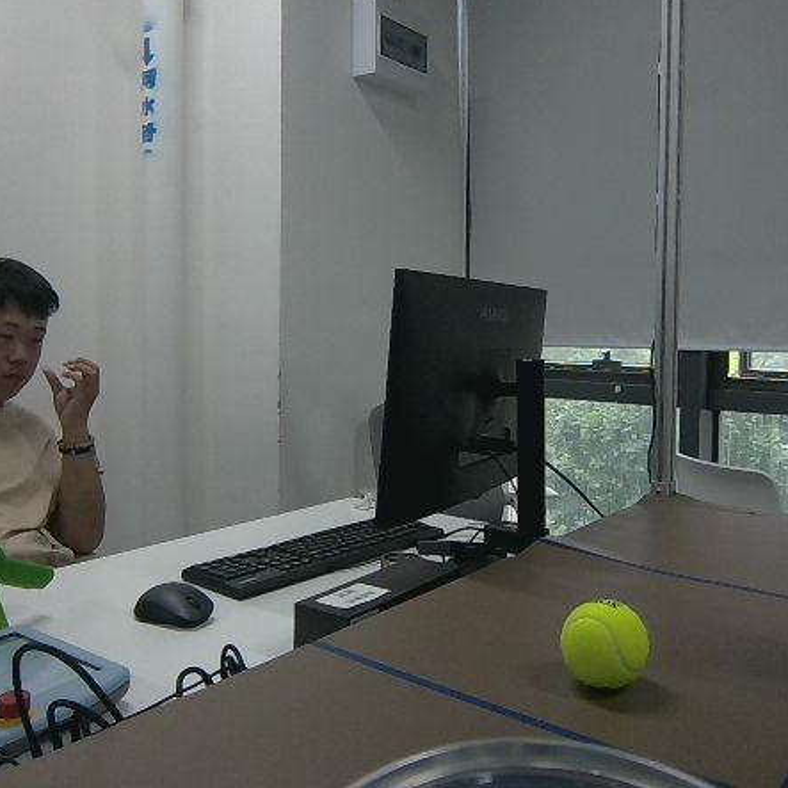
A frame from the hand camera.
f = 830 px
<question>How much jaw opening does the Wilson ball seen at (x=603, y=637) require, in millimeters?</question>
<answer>68 millimeters</answer>
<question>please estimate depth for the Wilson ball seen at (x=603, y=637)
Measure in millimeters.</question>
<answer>629 millimeters</answer>
